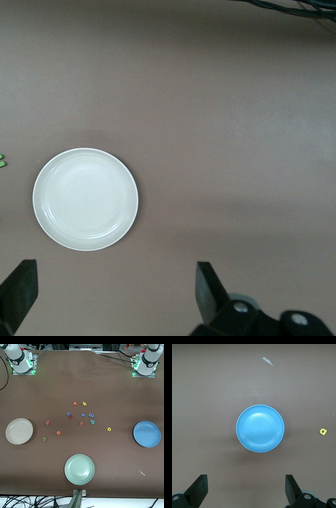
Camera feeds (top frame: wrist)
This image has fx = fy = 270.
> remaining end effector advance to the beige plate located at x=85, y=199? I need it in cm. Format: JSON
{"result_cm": 36.5}
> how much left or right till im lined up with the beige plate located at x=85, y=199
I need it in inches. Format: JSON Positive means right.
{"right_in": -3.4}
